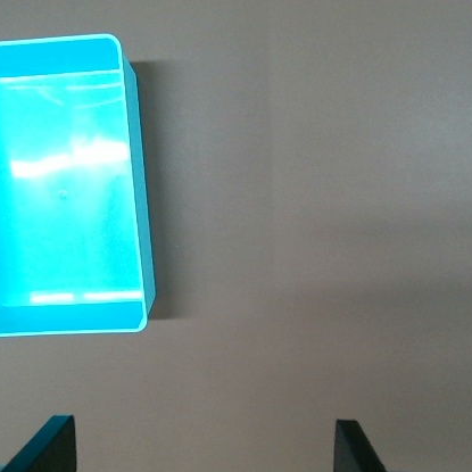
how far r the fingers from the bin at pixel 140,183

Estimated at 0.426 m.

